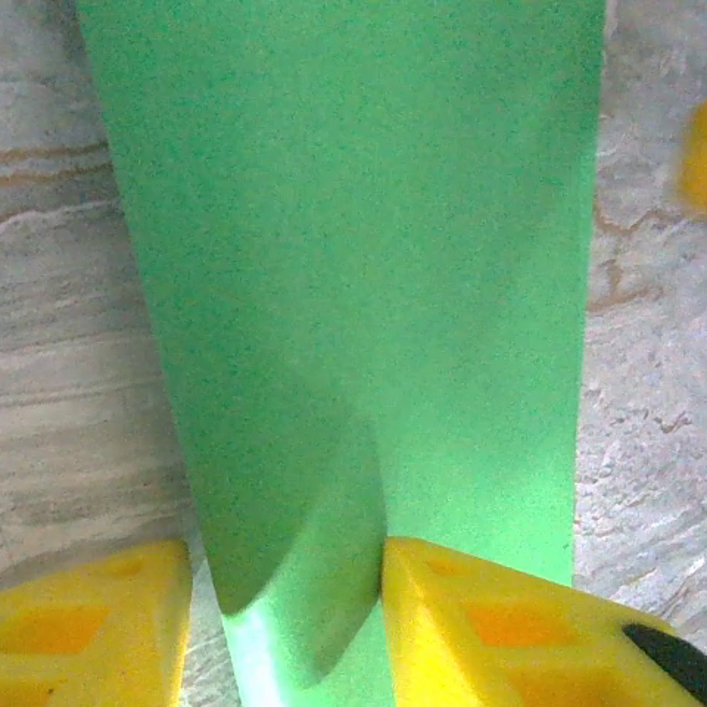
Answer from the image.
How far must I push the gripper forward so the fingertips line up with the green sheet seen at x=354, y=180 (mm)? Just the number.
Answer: 13
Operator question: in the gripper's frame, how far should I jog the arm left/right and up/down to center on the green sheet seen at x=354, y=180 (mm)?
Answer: 9 to the right, then 59 up
